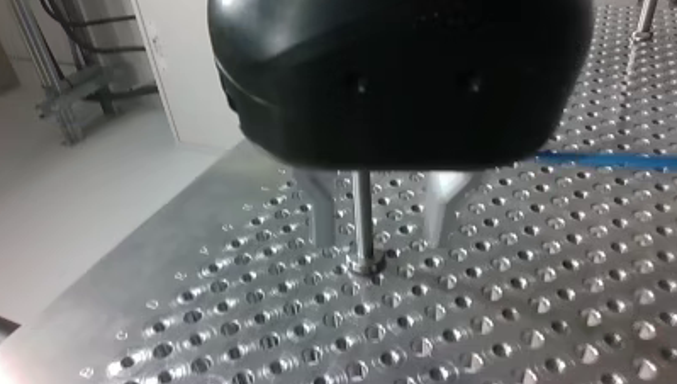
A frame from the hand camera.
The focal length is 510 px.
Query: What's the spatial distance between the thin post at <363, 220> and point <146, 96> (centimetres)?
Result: 204.4
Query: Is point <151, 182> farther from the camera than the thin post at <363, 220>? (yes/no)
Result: Yes
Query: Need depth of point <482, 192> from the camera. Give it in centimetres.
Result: 29.4
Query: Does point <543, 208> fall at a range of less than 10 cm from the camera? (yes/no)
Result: No
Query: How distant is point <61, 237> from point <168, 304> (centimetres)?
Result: 140.5
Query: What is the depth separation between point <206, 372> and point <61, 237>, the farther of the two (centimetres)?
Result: 125.0
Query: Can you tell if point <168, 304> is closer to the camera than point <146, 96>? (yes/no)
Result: Yes
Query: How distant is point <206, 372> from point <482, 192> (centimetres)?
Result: 17.6
